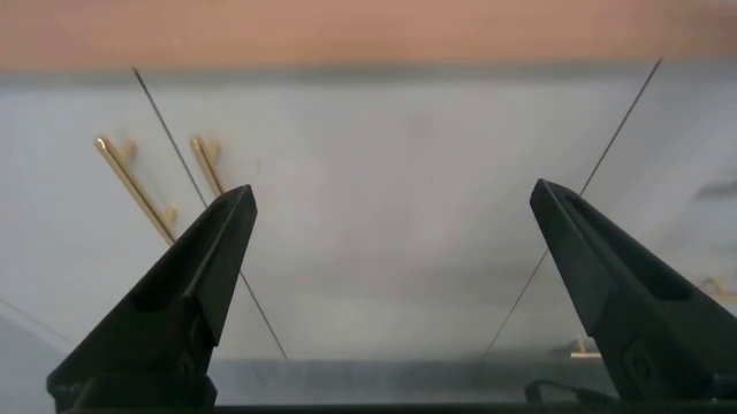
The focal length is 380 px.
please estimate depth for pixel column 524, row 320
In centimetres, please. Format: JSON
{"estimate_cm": 62.2}

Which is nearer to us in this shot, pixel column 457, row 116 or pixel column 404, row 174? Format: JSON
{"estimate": "pixel column 457, row 116"}

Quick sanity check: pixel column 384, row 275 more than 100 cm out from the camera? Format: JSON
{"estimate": false}

